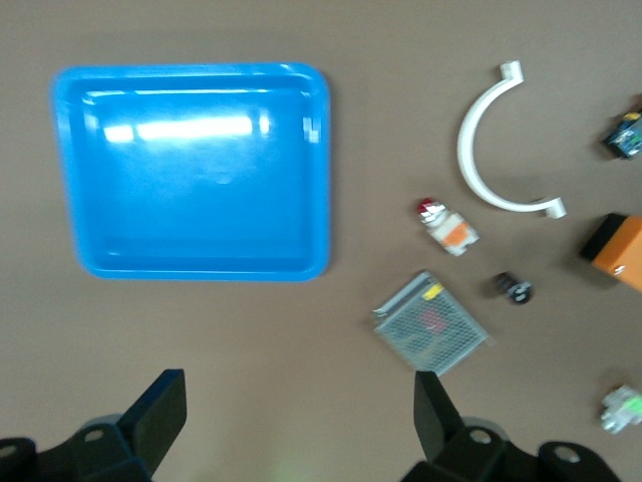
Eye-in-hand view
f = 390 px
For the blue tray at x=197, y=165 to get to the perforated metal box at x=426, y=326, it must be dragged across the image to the right.
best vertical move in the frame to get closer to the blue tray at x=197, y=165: up
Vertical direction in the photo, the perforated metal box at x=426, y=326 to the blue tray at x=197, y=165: up.
